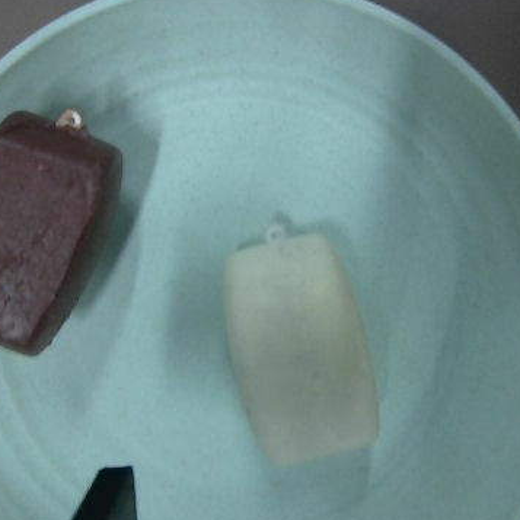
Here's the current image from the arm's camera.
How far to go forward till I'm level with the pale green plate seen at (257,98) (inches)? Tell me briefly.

Looks like 2.2 inches.

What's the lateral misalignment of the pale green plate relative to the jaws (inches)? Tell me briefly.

0.8 inches to the left or so.

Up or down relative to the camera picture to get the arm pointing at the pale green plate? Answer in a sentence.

Go up.

